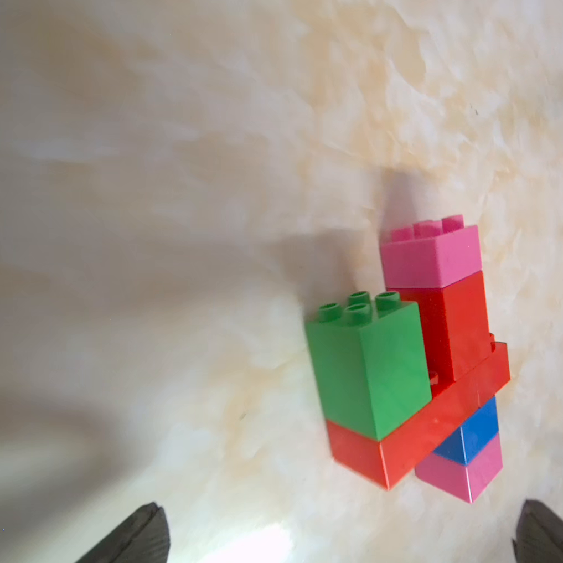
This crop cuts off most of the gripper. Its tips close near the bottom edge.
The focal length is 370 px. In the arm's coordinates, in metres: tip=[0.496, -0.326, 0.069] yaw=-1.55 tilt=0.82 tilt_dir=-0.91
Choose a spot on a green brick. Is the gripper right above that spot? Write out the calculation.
Green brick: at (367, 344)
Going straight down, the gripper lands at: (242, 463)
Offset right in the picture ≈ 0.033 m
Offset up in the picture ≈ 0.040 m
Picture right, in the arm's axes = (cos(yaw), sin(yaw)) = (cos(-1.55), sin(-1.55)) = (0.021, -1.000)
Picture up, in the arm's axes = (-sin(yaw), cos(yaw)) = (1.000, 0.021)
Move = offset right × picture right + offset up × picture up = 0.033 × (0.021, -1.000) + 0.040 × (1.000, 0.021) = (0.041, -0.032) m
New position = tip + move = (0.496, -0.326) + (0.041, -0.032) = (0.537, -0.358) m
Length of the move = √(0.041² + (-0.032)²) = 0.052 m
Lined up (within 0.02 m)? 0.052 ≥ 0.02, so no
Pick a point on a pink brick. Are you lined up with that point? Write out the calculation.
Pink brick: at (429, 254)
Going straight down, the gripper lands at: (242, 463)
Offset right in the picture ≈ 0.074 m
Offset up in the picture ≈ 0.074 m
Picture right, in the arm's axes = (cos(yaw), sin(yaw)) = (cos(-1.55), sin(-1.55)) = (0.021, -1.000)
Picture up, in the arm's axes = (-sin(yaw), cos(yaw)) = (1.000, 0.021)
Move = offset right × picture right + offset up × picture up = 0.074 × (0.021, -1.000) + 0.074 × (1.000, 0.021) = (0.076, -0.072) m
New position = tip + move = (0.496, -0.326) + (0.076, -0.072) = (0.572, -0.398) m
Length of the move = √(0.076² + (-0.072)²) = 0.105 m
Lined up (within 0.02 m)? 0.105 ≥ 0.02, so no
